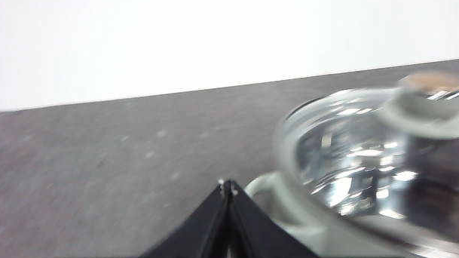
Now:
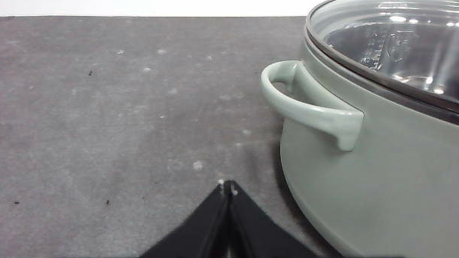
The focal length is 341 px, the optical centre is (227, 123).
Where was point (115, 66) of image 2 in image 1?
[121, 154]
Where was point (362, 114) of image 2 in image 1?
[325, 228]
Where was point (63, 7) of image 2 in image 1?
[69, 97]
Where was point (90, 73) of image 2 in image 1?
[98, 165]
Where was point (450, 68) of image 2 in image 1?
[407, 146]
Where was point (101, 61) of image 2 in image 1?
[108, 150]
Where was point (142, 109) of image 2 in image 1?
[148, 199]
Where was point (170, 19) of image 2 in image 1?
[166, 96]
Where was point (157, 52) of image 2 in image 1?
[158, 134]
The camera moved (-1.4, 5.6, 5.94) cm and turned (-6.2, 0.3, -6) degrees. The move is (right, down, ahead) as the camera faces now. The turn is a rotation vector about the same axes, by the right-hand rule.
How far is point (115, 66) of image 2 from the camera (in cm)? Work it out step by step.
Match in image 1: (121, 154)
Lens distortion: small
Without the rotation = (121, 154) rotated by (6.2, -0.3, 6) degrees = (119, 106)
Disparity in y = 106 - 66 = 40 px
Pixels from centre = 106 - 123 = -17 px
Depth = (focal length * move down - pixels from centre * move ahead) / disparity = (341 * 5.6 - (-17) * 5.94) / 40 = (1909.6 - (-100.98)) / 40 = 2010.58 / 40 = 50.3 cm
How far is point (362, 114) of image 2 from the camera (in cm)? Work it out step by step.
Match in image 1: (325, 228)
Lens distortion: small
Without the rotation = (325, 228) rotated by (6.2, -0.3, 6) degrees = (311, 198)
Disparity in y = 198 - 114 = 84 px
Pixels from centre = 198 - 123 = 75 px
Depth = (focal length * move down - pixels from centre * move ahead) / disparity = (341 * 5.6 - 75 * 5.94) / 84 = (1909.6 - 445.5) / 84 = 1464.1 / 84 = 17.4 cm
